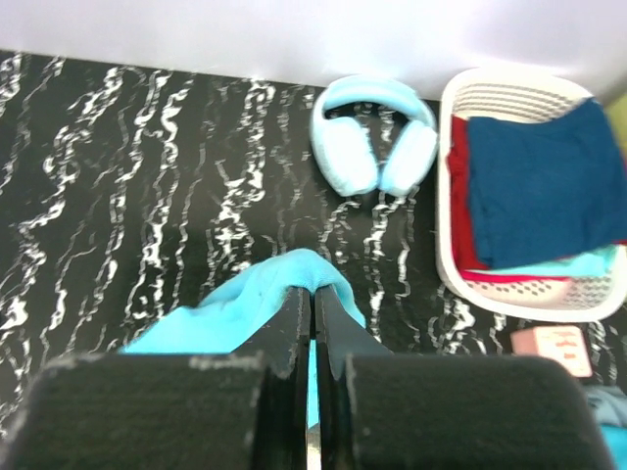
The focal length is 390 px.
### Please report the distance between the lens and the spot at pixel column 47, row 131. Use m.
Approximately 0.580 m.

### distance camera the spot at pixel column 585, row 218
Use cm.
48.9 cm.

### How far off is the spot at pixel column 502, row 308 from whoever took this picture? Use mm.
457 mm or so.

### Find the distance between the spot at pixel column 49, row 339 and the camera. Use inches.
Estimated at 19.5 in.

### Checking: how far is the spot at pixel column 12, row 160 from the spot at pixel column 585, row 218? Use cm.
The distance is about 80.7 cm.

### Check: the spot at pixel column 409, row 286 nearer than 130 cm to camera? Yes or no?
yes

